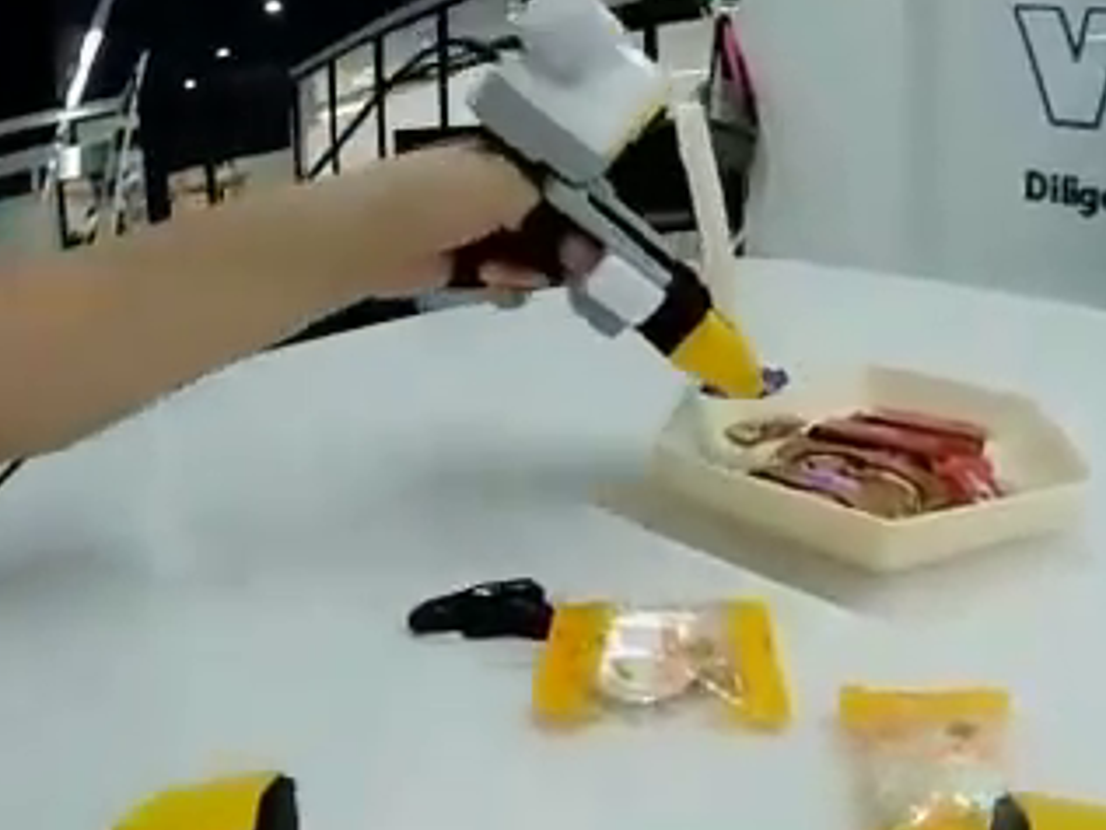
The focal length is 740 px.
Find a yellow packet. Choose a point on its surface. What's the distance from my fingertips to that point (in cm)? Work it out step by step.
Where the fingertips would meet: at (685, 754), depth ≈ 12.8 cm
Yellow packet: at (614, 656), depth ≈ 20.9 cm
Forward = object depth - fingertip depth = 20.9 - 12.8 = 8.1 cm
Right of the fingertips ≈ -1.4 cm
Down from the fingertips ≈ 0.4 cm
Distance = √(forward² + right² + down²) = √(8.1² + (-1.4)² + 0.4²) = 8.2 cm
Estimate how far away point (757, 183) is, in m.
2.655
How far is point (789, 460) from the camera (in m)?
0.333
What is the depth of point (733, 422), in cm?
41.0
